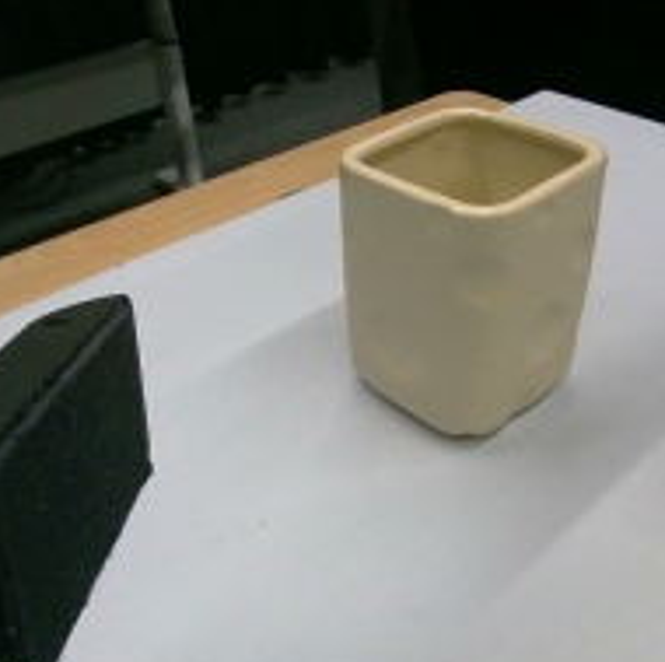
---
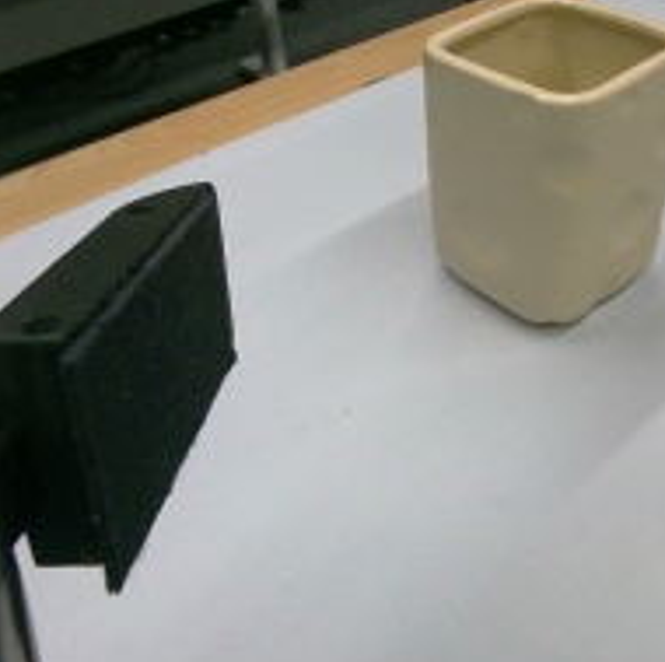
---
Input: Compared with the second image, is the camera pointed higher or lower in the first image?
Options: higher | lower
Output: higher
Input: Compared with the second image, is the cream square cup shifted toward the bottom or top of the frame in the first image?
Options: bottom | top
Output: bottom
